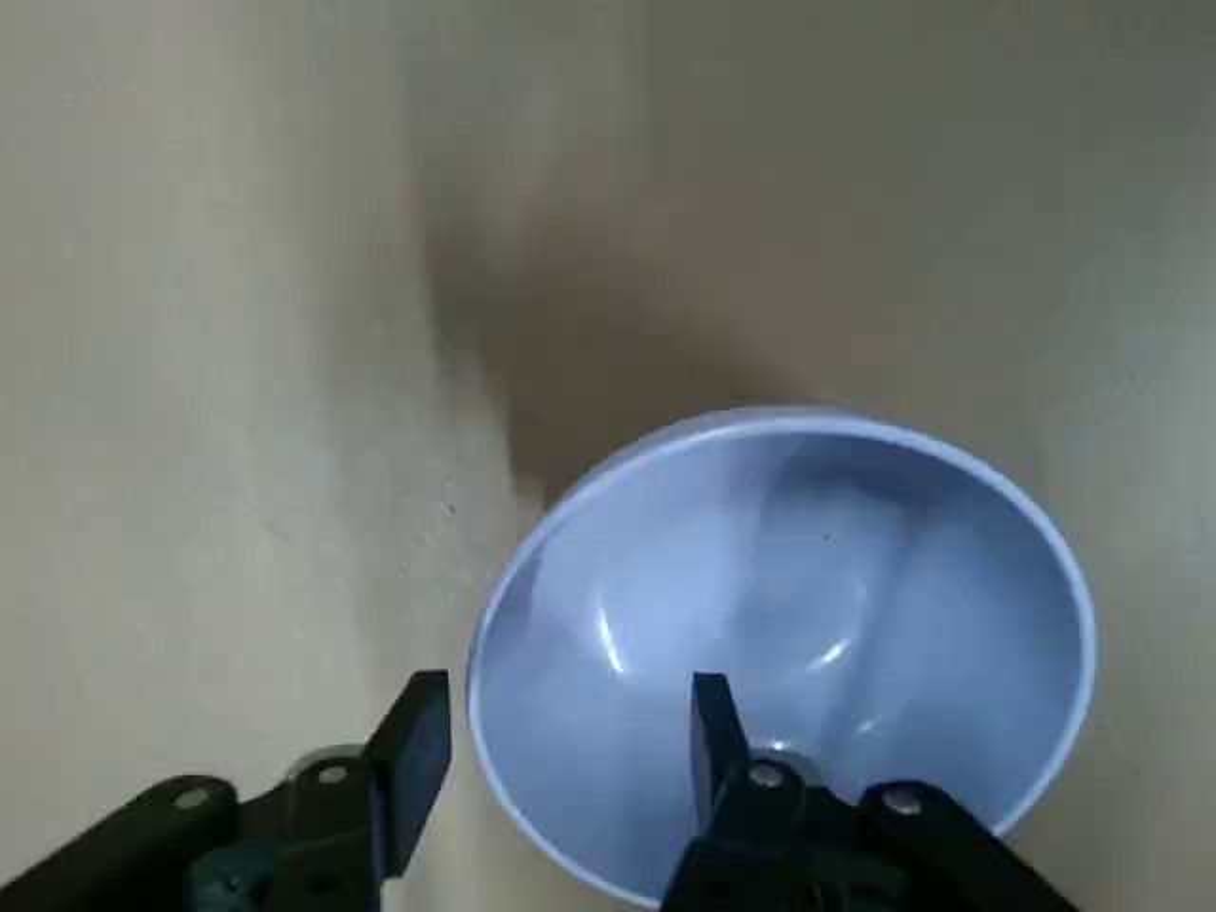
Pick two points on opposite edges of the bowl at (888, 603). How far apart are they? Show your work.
Real span ≈ 13.2 cm
Opposite edges: (468, 706), (1082, 576)
Span in pixels = √((1082 − 468)² + (706 − 576)²) = 628 px
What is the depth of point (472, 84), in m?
0.165
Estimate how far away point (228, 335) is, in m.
0.186
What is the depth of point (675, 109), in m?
0.168
